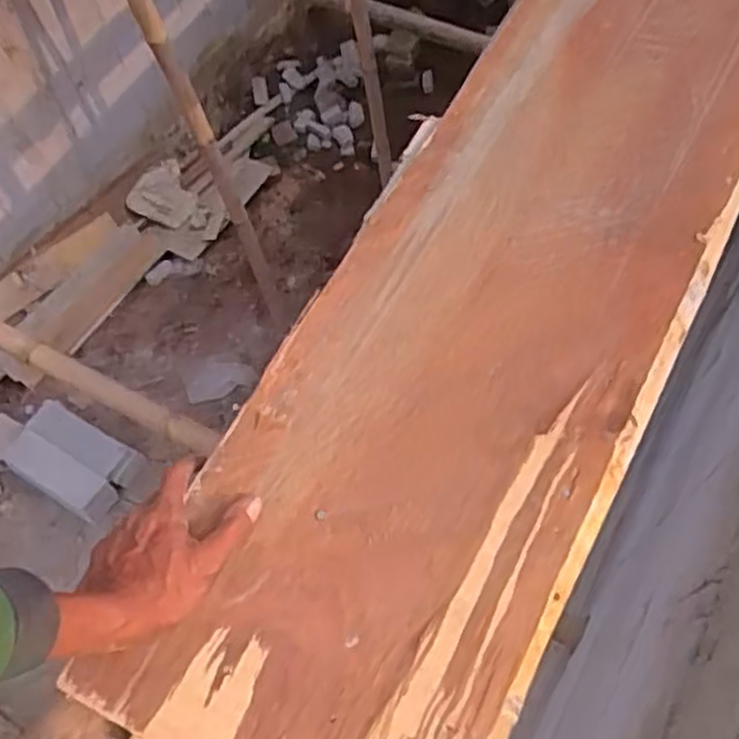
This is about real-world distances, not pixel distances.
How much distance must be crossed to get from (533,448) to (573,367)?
0.081 meters

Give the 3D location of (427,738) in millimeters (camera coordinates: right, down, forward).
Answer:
(41, 256, 549)

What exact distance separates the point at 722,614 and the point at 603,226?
442mm

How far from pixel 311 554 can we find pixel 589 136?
479 millimetres

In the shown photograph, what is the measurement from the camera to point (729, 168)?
2.384 feet

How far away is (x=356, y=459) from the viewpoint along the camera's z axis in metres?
0.654

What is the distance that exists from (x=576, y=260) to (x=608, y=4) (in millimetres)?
325

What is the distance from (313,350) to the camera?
710 mm

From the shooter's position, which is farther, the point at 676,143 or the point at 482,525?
the point at 676,143

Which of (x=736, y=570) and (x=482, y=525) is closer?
(x=482, y=525)

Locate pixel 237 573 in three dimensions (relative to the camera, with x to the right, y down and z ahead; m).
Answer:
(-0.102, 0.159, 0.624)

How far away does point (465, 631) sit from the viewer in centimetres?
57.6

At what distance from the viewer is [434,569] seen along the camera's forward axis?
1.981ft

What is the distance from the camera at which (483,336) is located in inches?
27.21

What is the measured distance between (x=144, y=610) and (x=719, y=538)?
720mm

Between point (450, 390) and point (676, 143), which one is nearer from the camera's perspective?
point (450, 390)

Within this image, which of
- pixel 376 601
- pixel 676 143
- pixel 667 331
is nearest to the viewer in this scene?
pixel 376 601

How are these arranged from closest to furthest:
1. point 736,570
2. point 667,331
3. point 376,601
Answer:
point 376,601 < point 667,331 < point 736,570

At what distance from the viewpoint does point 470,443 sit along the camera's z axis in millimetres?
646

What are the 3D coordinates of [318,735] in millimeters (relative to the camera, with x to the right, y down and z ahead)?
(-35, 258, 561)

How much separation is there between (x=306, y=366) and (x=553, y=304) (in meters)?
0.227

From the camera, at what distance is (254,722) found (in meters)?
0.570

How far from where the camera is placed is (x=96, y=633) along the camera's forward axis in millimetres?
538
